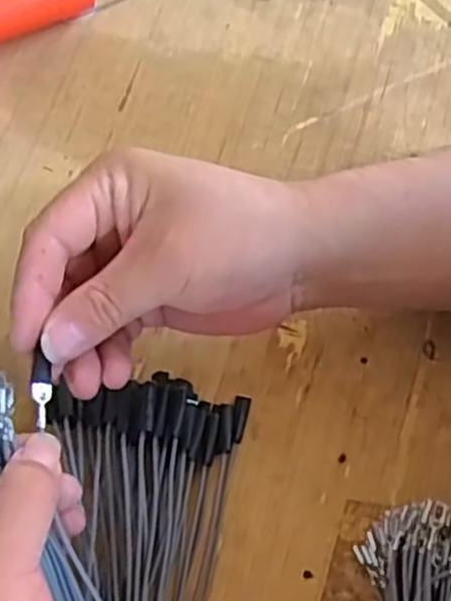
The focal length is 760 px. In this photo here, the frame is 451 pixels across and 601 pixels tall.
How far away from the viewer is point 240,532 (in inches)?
14.58

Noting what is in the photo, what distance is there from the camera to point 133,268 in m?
0.30

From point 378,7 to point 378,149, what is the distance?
11.5 centimetres

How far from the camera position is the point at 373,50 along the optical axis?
19.80 inches

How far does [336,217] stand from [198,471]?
143mm

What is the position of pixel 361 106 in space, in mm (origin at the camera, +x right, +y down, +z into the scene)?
(86, -121, 481)

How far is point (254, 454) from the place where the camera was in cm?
38.7

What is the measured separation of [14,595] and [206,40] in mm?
376

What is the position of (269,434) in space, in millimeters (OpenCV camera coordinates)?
(23, 71, 392)

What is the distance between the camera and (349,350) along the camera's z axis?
414 millimetres

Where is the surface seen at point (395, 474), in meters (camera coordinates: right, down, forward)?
(0.088, 0.090, 0.383)

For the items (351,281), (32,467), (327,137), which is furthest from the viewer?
(327,137)

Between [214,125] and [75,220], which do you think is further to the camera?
[214,125]

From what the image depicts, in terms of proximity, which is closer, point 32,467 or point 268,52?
point 32,467

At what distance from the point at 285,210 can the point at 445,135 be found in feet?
0.64

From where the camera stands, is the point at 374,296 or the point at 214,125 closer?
the point at 374,296

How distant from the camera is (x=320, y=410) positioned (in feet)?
1.30

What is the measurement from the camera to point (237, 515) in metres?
0.37

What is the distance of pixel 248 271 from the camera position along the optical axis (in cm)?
31.7

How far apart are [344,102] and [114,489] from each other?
0.909 feet

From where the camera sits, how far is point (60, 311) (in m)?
0.30

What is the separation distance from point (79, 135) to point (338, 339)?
0.20 metres

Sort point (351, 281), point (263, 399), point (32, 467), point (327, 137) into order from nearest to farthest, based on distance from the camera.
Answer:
point (32, 467)
point (351, 281)
point (263, 399)
point (327, 137)
